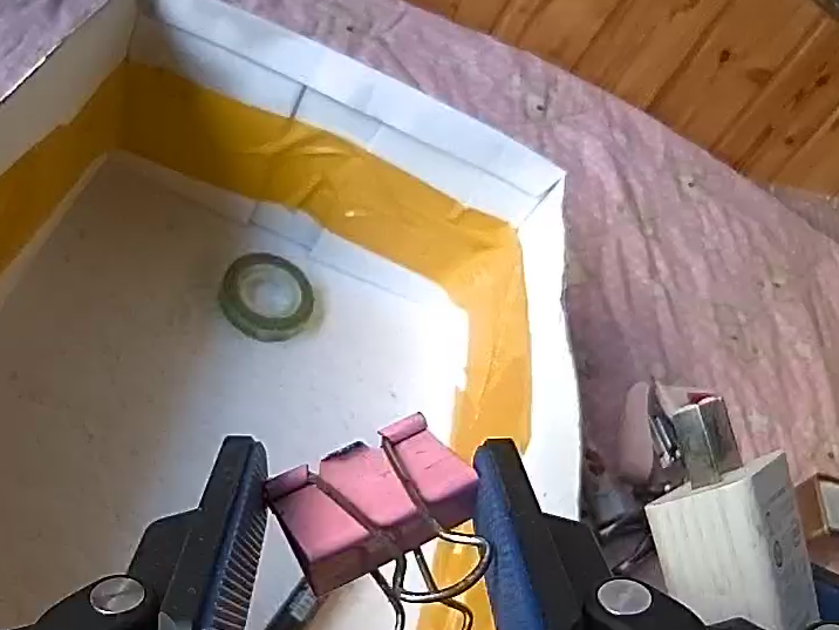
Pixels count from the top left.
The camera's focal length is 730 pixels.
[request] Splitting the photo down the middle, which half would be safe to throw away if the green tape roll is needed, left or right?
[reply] right
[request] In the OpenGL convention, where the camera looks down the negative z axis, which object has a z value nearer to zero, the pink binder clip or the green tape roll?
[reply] the pink binder clip
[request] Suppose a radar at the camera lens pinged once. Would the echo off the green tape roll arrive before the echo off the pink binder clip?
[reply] no
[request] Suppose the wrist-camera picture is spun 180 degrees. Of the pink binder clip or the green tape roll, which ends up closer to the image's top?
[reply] the pink binder clip
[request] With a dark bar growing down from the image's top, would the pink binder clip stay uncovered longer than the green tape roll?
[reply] yes
